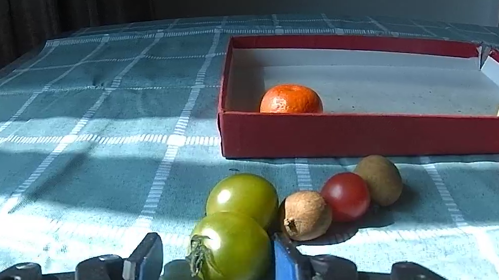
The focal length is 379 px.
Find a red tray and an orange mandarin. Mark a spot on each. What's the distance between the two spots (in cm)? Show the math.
Red tray: at (393, 134), depth ≈ 22.7 cm
Orange mandarin: at (291, 98), depth ≈ 24.8 cm
Gap across the image ≈ 6.9 cm
Depth gap = 24.8 − 22.7 = 2.1 cm
Straight-line distance = √(gap across the image² + depth gap²) = √(6.9² + 2.1²) = 7.2 cm
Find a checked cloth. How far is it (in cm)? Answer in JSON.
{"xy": [49, 132], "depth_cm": 29.9}
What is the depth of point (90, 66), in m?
0.450
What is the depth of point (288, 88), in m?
0.259
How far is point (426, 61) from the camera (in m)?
0.376
